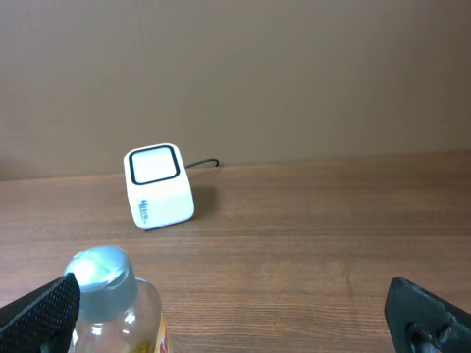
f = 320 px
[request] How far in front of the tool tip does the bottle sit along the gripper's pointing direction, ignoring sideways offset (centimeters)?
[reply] 3.9 cm along the approach axis.
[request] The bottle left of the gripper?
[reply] yes
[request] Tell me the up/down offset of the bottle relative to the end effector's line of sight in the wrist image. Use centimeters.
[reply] The bottle is 5.9 cm down.
